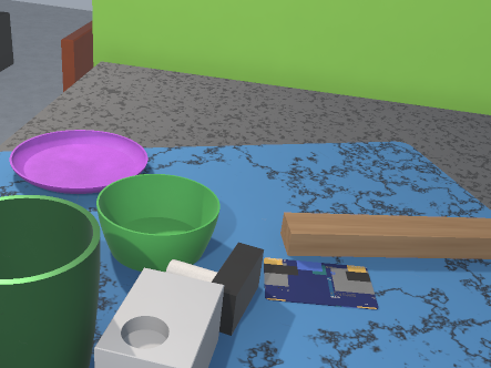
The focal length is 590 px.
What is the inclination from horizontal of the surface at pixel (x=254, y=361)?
approximately 0 degrees
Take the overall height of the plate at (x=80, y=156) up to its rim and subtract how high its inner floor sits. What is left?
approximately 1.1 cm
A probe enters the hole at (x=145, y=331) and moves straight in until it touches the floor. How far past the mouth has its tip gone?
approximately 1.0 cm
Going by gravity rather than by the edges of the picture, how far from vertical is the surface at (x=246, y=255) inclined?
approximately 90 degrees
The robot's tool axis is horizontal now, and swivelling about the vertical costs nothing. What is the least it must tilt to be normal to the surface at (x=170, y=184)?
approximately 8 degrees
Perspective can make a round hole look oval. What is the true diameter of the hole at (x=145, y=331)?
approximately 2.7 cm
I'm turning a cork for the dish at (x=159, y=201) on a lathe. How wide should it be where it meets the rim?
approximately 9.3 cm
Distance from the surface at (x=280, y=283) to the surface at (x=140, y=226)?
approximately 13.1 cm
